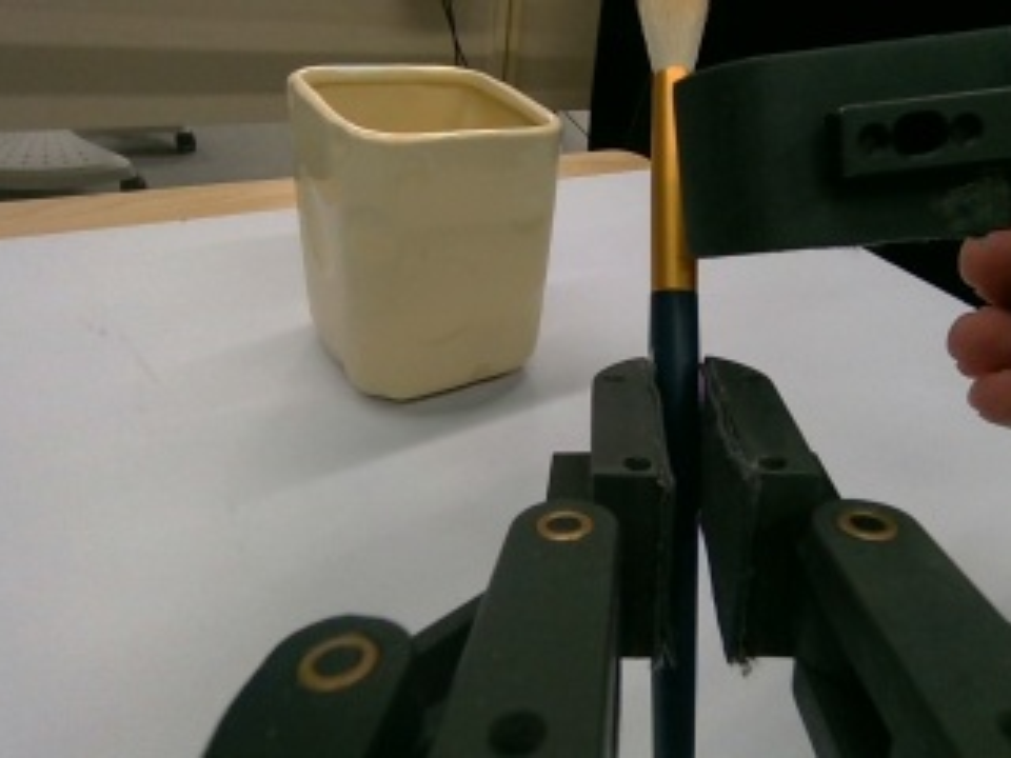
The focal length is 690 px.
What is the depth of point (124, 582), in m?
0.194
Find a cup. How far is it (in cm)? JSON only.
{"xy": [428, 146], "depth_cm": 21.1}
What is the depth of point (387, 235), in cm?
22.3
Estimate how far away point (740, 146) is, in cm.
7.4
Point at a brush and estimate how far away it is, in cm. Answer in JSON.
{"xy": [668, 336], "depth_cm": 9.4}
